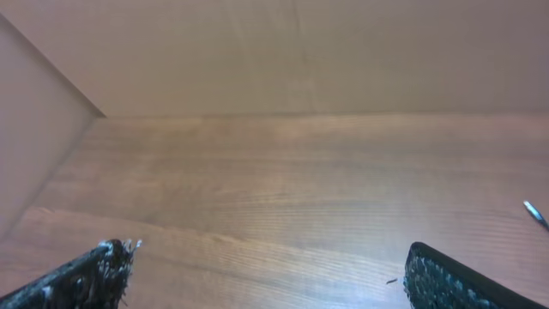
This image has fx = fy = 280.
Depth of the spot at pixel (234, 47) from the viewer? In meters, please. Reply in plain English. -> From where the picture was taken, the spot at pixel (234, 47) is about 0.671 m away.
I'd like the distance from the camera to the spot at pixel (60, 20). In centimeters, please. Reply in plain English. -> The spot at pixel (60, 20) is at a depth of 73.2 cm.
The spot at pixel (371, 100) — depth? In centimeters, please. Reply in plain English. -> Relative to the camera, the spot at pixel (371, 100) sits at a depth of 70.6 cm.
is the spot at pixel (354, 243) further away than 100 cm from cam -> no
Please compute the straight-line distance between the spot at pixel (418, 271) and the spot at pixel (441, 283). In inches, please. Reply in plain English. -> A string stretched from the spot at pixel (418, 271) to the spot at pixel (441, 283) would measure 0.5 in.
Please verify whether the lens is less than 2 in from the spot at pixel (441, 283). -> no
